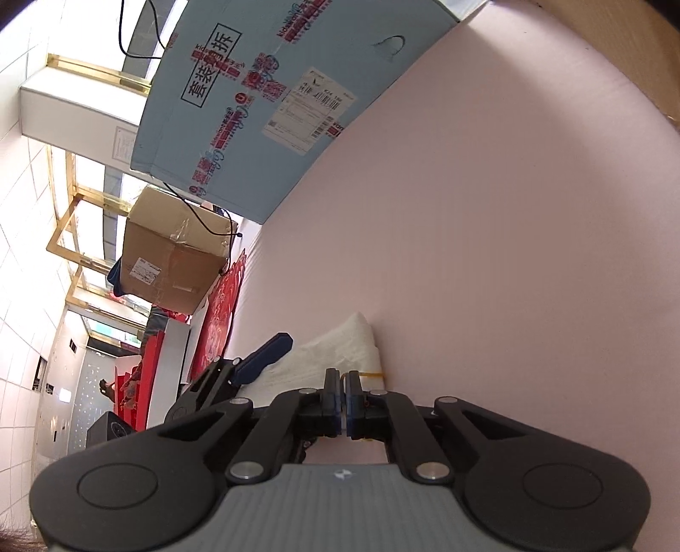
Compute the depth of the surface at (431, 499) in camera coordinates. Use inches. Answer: The range from the camera to the surface at (431, 499) is 1.8 in.
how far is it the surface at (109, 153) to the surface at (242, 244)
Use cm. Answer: As the crow flies, the surface at (109, 153) to the surface at (242, 244) is 196.6 cm.
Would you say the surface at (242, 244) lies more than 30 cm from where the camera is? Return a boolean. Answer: true
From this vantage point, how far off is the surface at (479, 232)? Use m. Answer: From where the picture was taken, the surface at (479, 232) is about 0.160 m away.
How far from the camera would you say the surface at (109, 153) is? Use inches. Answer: In camera coordinates, the surface at (109, 153) has a depth of 64.1 in.
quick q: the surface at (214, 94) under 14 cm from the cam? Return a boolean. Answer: false
